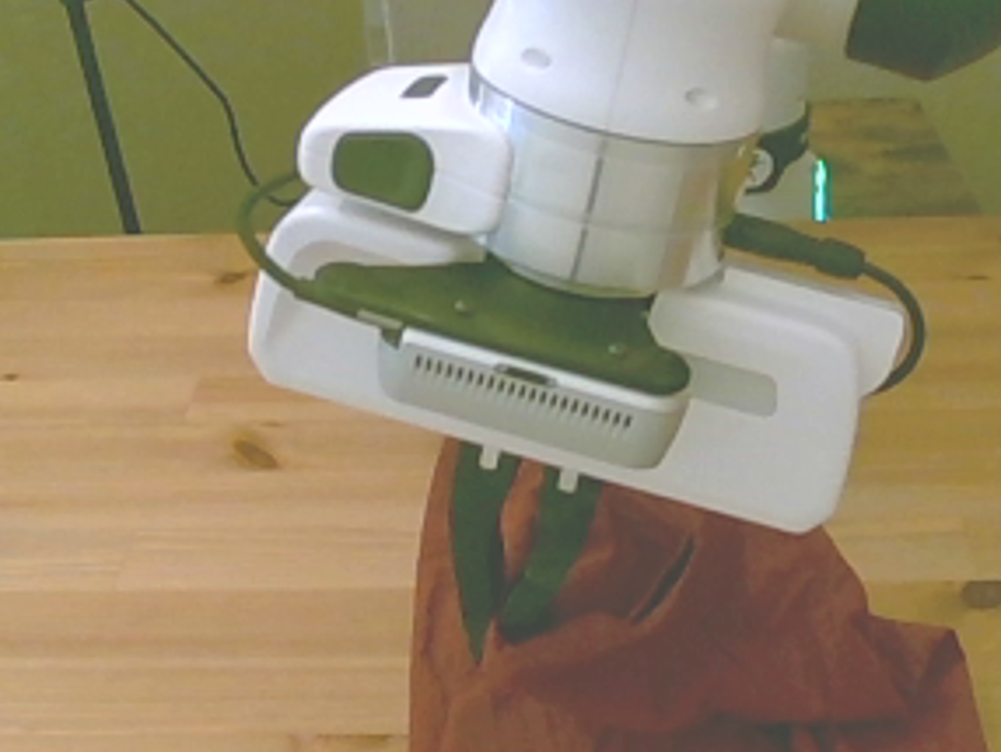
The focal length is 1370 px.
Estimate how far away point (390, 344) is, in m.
0.446
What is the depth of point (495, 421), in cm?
45.0
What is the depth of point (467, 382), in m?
0.445
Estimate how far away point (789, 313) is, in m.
0.411
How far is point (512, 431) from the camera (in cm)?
45.0
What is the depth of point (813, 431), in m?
0.424
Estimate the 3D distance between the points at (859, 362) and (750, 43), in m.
0.110
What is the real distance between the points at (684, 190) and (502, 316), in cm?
8.0
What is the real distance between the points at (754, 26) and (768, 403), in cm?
11.8
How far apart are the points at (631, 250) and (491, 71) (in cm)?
6.4
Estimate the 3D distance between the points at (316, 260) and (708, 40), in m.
0.148
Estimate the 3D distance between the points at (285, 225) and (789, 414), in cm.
16.8
